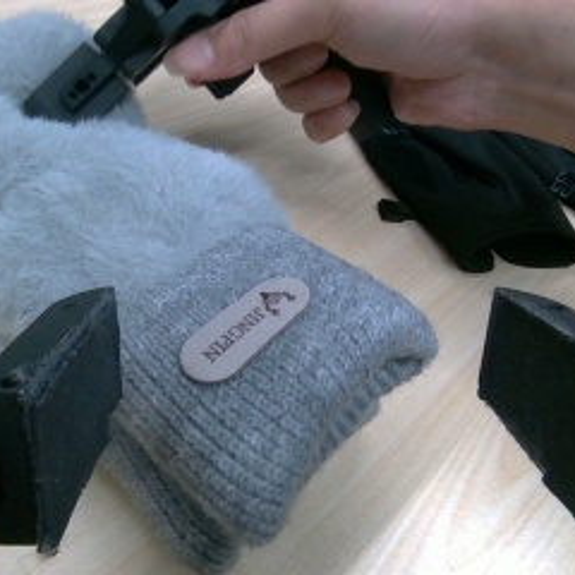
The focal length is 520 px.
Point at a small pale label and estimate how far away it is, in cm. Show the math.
Pixel: (228, 341)
Edge pixels: (191, 374), (296, 281)
Span in pixels = √((296 - 191)² + (374 - 281)²) = 140 px
True span ≈ 3.6 cm
Depth = focal length · true span / span in pixels = 520 · 3.6 / 140 = 13.4 cm
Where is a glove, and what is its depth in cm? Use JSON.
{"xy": [41, 209], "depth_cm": 16.9}
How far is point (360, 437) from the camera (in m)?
0.189
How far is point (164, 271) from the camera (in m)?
0.149
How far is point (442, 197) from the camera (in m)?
0.274
